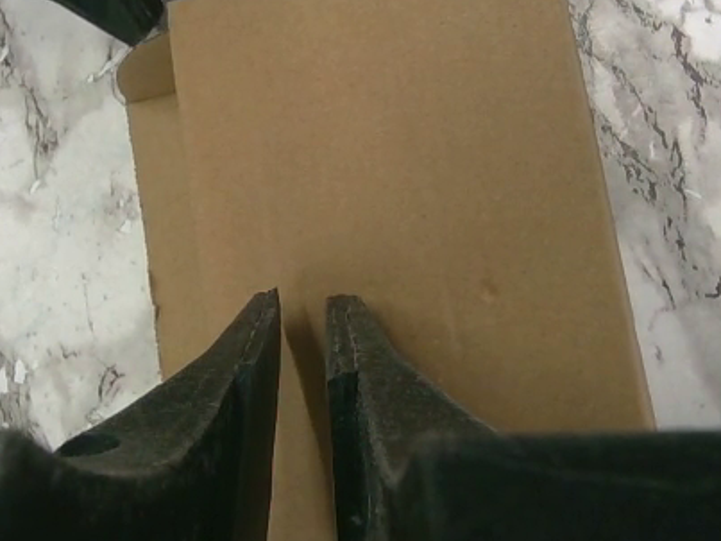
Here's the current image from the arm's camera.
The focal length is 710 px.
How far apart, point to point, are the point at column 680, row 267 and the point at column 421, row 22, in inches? A straight line from the point at column 680, row 267 to the point at column 421, row 22 would be 3.5 inches long.
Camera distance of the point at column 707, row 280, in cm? The point at column 707, row 280 appears at a camera distance of 17.5 centimeters.
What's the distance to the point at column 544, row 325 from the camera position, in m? The point at column 544, row 325 is at a depth of 0.139 meters.
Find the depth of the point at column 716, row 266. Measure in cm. Seen from the camera, the point at column 716, row 266 lies at a depth of 17.4 centimeters.
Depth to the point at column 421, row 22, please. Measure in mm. The point at column 421, row 22 appears at a camera distance of 146 millimeters.
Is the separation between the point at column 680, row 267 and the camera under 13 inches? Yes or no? yes
